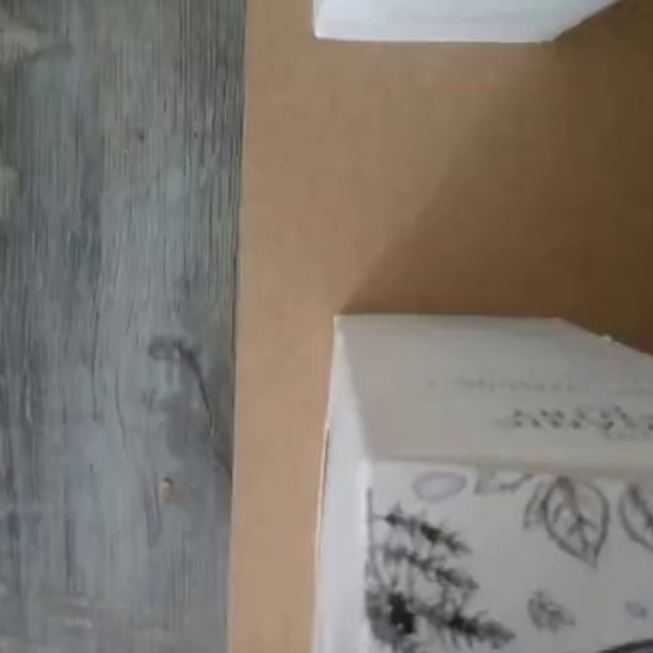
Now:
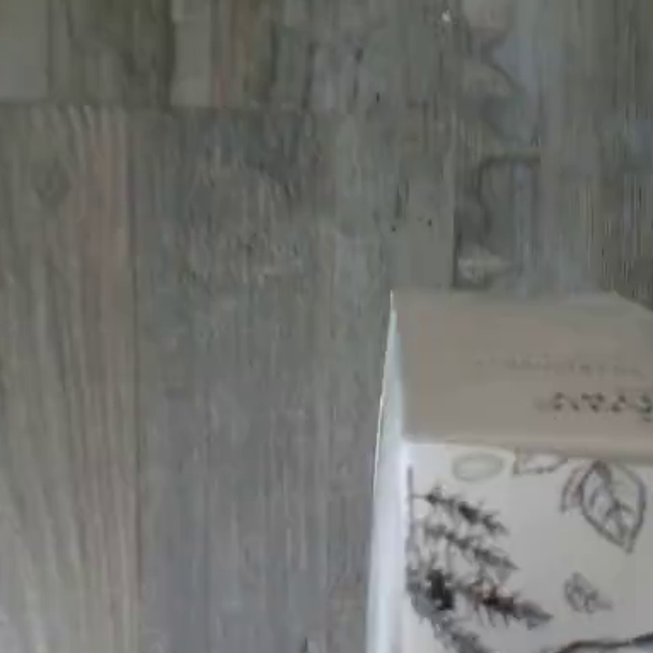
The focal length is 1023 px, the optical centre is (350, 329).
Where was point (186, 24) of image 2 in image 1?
out of view
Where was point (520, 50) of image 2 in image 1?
out of view
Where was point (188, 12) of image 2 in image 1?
out of view
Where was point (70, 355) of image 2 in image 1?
out of view
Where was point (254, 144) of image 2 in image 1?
out of view
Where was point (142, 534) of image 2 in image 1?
out of view
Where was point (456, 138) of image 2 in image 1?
out of view
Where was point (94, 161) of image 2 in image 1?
out of view
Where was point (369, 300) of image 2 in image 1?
out of view
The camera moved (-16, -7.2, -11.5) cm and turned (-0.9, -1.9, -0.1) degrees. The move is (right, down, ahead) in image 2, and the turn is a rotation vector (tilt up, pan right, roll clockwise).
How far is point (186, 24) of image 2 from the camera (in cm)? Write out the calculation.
Match in image 1: out of view, so can't triangulate
Depth ≈ 43.9 cm
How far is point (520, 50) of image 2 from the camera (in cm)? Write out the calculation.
Match in image 1: out of view, so can't triangulate
Depth ≈ 44.7 cm
